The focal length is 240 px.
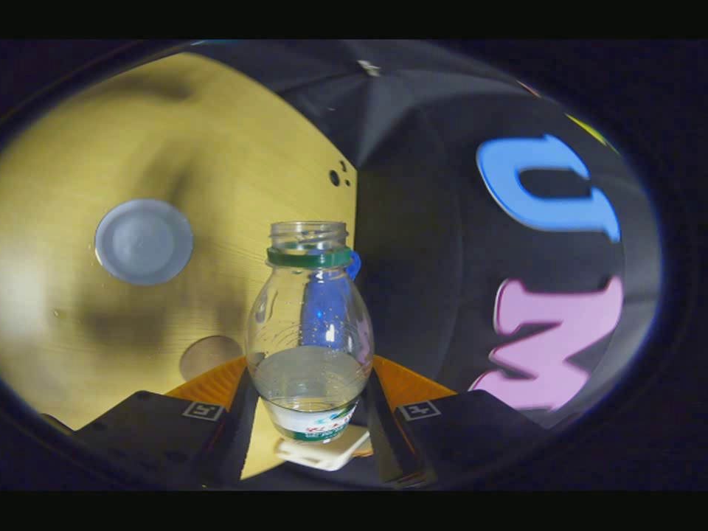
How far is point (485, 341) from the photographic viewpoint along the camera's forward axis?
14.86 inches

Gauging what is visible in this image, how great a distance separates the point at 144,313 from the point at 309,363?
19.4cm

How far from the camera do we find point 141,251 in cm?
16.4

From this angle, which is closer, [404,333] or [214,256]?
[214,256]

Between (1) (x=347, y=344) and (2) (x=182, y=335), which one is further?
(2) (x=182, y=335)

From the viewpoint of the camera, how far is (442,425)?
0.211 ft

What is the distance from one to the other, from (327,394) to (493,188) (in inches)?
21.40

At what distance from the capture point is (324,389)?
94mm

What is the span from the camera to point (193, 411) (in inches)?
2.27

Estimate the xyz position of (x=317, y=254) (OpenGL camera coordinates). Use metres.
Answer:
(-0.013, 0.005, -0.090)

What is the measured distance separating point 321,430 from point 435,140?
2.107 feet

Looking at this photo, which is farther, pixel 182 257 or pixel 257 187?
pixel 257 187

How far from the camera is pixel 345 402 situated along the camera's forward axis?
9.9 centimetres

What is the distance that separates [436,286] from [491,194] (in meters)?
0.264

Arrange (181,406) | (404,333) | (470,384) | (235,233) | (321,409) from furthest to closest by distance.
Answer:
(404,333) > (470,384) > (235,233) > (321,409) > (181,406)

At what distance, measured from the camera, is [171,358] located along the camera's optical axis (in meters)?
0.178

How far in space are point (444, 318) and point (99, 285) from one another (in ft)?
1.728

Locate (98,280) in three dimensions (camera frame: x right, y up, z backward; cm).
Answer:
(-22.3, -0.7, -12.3)

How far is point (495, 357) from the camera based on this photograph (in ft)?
1.157

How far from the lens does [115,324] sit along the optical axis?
0.437ft

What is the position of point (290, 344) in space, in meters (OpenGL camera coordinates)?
(-0.025, -0.036, -0.091)

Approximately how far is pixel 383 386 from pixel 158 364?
0.221m

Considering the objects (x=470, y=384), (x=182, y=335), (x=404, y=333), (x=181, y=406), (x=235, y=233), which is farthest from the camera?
(x=404, y=333)
